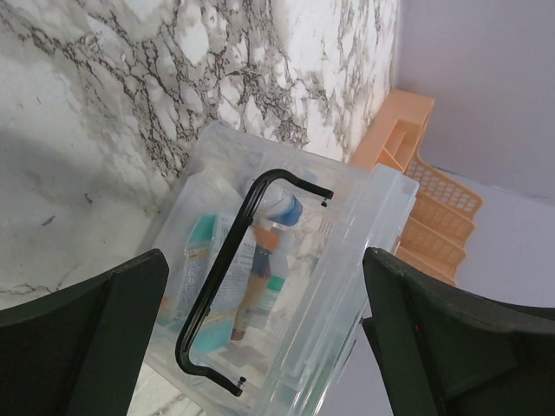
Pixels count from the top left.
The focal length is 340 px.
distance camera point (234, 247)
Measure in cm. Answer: 16.2 cm
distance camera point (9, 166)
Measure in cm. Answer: 12.7 cm
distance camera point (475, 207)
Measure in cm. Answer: 85.1 cm
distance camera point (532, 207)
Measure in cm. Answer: 89.0 cm
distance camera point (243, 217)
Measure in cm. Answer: 16.1 cm
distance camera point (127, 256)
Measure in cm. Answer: 20.2 cm
